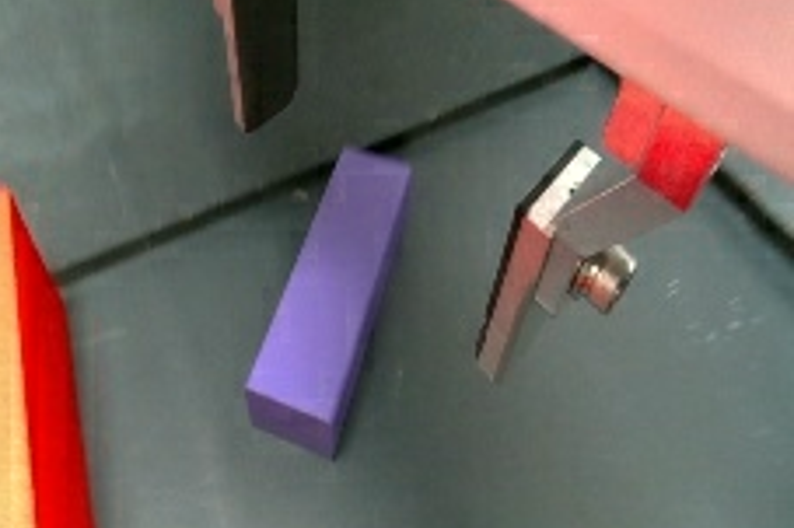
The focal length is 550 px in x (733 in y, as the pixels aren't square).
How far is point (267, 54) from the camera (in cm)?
14.6
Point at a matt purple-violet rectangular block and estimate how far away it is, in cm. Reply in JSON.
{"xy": [302, 386], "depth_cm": 18.5}
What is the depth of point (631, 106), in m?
0.087
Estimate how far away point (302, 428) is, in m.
0.188
